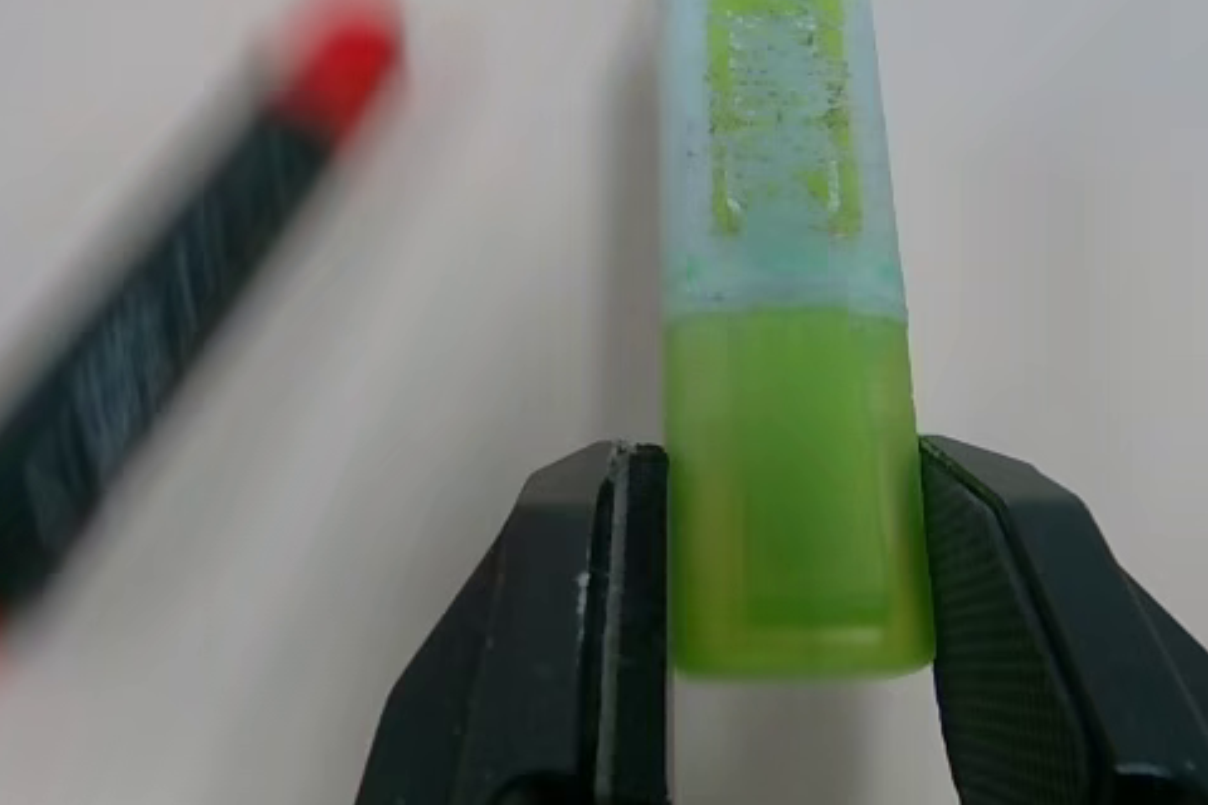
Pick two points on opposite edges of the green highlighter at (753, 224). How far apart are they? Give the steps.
Physical span ≈ 2.3 cm
Edges: (664, 228), (891, 220)
Span in pixels = √((891 - 664)² + (228 - 220)²) = 227 px
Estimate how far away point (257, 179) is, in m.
0.150
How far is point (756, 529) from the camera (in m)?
0.087
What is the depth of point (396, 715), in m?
0.063
